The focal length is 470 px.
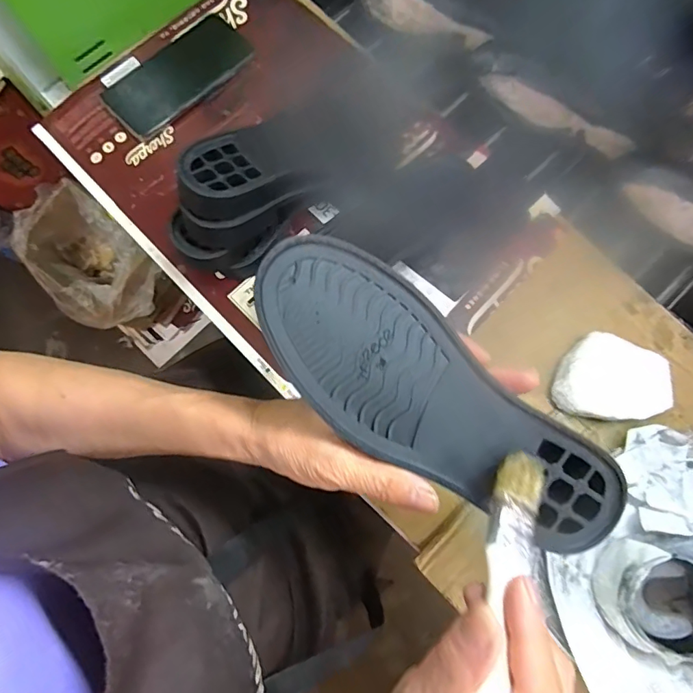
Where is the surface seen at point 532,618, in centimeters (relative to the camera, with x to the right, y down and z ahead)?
(7.6, 11.2, 19.4)

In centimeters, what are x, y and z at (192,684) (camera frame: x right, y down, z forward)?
(-6.5, 14.3, 19.9)

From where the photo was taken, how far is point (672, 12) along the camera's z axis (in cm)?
59.3

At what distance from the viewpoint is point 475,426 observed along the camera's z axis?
25.8 centimetres

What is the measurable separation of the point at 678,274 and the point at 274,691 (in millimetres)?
554

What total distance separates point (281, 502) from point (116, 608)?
0.249 meters

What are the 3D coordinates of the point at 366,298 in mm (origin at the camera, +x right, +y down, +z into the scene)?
(11, -25, 252)

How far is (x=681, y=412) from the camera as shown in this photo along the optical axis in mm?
420

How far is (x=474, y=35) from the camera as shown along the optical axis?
544mm

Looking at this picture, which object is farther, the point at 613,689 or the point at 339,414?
the point at 613,689

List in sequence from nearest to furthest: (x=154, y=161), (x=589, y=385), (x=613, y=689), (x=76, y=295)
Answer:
(x=613, y=689) < (x=589, y=385) < (x=154, y=161) < (x=76, y=295)

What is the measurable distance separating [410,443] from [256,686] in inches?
6.19

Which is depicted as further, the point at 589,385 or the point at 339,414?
the point at 589,385

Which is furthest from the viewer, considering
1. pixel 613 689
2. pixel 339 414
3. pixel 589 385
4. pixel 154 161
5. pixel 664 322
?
pixel 154 161

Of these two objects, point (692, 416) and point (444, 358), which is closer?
point (444, 358)

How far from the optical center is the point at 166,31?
1.760 ft

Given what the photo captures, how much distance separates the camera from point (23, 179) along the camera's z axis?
45.91 inches

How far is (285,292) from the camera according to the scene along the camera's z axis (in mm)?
239

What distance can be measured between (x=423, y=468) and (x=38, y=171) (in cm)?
130.7

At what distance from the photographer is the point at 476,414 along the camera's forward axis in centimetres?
25.9

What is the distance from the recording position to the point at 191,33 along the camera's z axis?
53.2cm

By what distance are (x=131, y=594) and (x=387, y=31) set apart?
0.650 meters

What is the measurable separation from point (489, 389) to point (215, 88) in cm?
46.0
